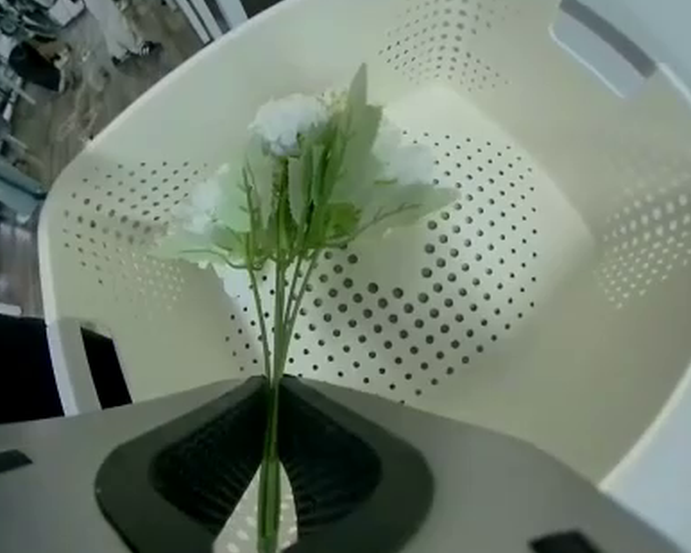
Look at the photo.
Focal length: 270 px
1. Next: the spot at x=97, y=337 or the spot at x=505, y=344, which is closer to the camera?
spot at x=97, y=337
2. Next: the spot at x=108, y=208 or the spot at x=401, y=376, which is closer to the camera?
spot at x=108, y=208
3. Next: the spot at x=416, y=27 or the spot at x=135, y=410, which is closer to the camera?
spot at x=135, y=410
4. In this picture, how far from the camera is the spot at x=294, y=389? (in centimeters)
10.0
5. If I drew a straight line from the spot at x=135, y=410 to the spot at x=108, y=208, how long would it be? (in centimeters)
13.6
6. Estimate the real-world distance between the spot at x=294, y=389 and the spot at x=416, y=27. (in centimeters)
25.5
